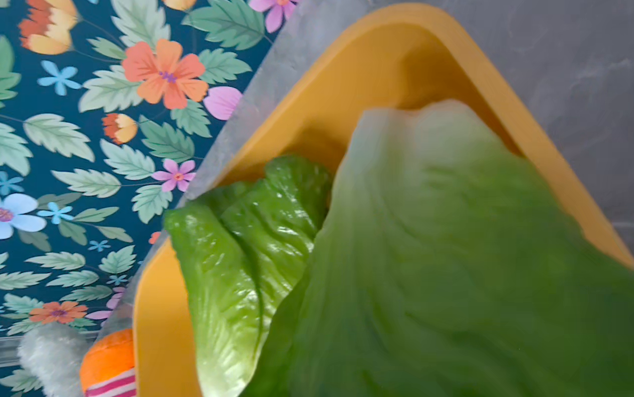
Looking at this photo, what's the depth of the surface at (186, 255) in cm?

18.0

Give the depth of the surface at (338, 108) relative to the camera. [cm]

18.9

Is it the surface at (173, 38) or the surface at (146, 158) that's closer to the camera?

surface at (173, 38)

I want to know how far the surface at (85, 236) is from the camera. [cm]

44.3

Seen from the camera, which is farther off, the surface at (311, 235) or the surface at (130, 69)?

surface at (130, 69)

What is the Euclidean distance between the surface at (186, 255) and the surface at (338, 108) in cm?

11.3

